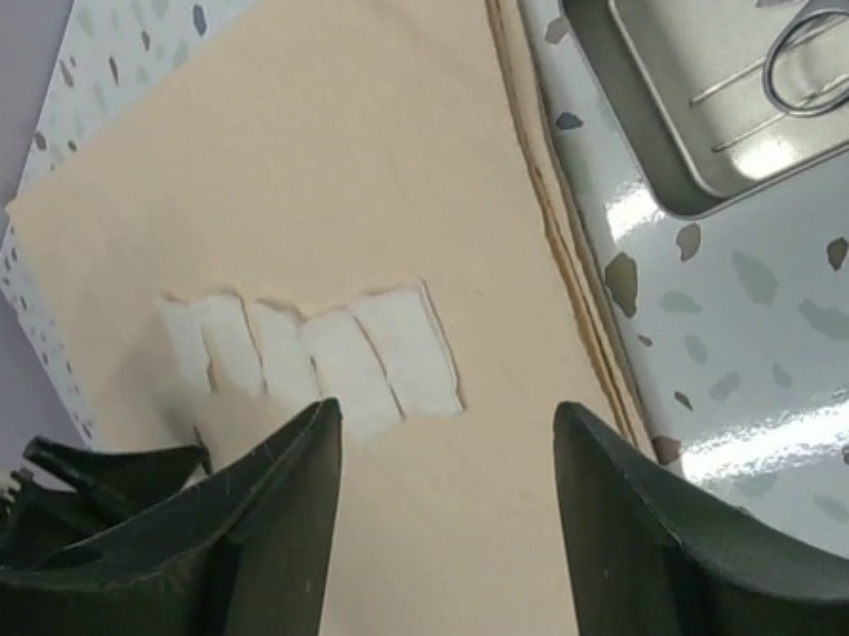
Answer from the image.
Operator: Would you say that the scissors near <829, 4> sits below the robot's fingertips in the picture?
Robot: no
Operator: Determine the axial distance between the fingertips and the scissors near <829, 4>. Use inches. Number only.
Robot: 4.5
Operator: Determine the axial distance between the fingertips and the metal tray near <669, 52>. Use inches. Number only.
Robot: 5.5
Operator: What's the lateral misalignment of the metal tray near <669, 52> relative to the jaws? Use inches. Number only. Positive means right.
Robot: +2.8
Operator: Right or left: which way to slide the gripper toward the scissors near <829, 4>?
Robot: right
